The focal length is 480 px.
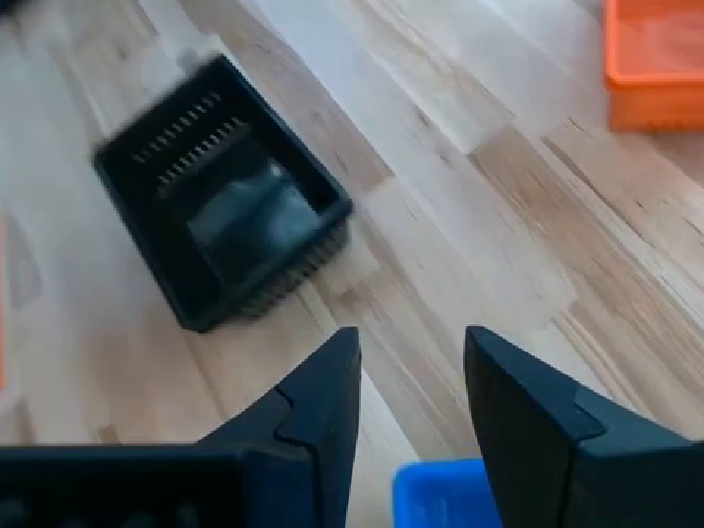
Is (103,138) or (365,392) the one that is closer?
(365,392)

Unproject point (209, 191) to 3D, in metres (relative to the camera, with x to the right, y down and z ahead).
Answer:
(-0.109, -0.055, 0.368)

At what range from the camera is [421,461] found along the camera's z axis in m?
0.262

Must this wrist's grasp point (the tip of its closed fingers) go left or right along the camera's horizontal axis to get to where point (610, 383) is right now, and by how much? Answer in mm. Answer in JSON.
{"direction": "right", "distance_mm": 124}

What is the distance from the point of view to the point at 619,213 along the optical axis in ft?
0.909

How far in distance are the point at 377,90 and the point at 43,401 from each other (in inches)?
13.12

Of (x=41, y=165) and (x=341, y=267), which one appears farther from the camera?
(x=41, y=165)

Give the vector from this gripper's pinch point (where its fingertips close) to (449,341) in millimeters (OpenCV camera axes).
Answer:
(43, 27, 172)

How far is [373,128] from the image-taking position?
349 mm

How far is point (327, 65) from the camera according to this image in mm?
383

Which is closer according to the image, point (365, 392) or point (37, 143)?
point (365, 392)

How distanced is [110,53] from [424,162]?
13.39 inches

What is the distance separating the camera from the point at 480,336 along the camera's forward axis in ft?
0.322

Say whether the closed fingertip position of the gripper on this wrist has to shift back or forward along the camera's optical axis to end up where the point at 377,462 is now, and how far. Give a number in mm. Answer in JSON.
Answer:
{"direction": "forward", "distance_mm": 160}

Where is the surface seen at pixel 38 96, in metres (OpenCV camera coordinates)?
(-0.305, -0.164, 0.473)

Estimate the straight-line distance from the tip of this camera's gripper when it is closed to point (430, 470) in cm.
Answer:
10.7

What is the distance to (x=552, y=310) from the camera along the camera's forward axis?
10.62 inches

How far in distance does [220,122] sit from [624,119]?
0.269m

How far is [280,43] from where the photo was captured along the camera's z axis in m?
0.406

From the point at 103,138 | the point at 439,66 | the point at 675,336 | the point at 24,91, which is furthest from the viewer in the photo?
the point at 24,91

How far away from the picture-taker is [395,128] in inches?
13.52

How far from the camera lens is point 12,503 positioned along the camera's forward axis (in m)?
0.037

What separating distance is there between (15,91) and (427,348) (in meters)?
0.486

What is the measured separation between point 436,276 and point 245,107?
180mm

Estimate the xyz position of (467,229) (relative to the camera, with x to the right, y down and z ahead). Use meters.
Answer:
(0.074, -0.022, 0.301)

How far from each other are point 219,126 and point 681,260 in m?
0.313

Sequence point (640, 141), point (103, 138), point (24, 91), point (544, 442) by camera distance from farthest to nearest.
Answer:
point (24, 91) > point (103, 138) > point (640, 141) > point (544, 442)
